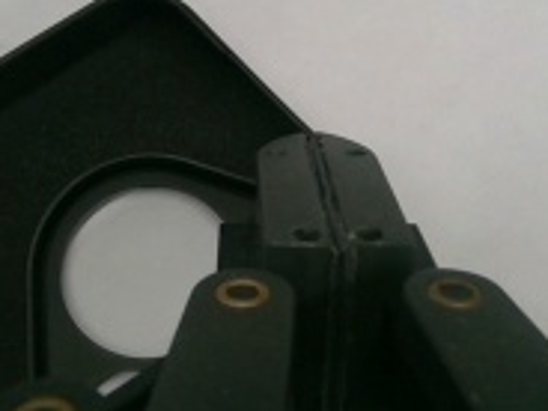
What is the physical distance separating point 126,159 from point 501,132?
2.81 inches

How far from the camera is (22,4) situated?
122 mm

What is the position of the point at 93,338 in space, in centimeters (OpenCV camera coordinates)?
(-2.6, 1.9, 9.3)

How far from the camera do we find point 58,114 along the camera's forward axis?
0.10 m

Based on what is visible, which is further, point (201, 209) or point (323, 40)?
point (323, 40)

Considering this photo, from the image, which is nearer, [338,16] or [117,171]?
[117,171]

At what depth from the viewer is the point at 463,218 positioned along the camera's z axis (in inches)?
4.66

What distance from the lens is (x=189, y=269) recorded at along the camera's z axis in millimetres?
97

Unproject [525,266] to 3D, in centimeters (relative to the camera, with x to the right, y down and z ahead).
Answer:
(4.4, 1.0, 11.7)

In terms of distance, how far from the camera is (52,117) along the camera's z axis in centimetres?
10.2

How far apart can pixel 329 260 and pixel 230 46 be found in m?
0.06

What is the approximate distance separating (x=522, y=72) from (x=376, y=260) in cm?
7.6

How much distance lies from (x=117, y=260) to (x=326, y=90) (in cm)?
5.2

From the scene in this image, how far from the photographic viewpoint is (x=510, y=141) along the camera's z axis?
125mm

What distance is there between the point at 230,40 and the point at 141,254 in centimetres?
4.9

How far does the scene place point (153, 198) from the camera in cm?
10.0

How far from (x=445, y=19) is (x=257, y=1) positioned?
0.04m

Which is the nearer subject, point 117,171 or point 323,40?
point 117,171

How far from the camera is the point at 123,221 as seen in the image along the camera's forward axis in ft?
0.32

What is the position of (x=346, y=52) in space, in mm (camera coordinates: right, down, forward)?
(14, -31, 127)

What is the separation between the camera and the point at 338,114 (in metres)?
0.12
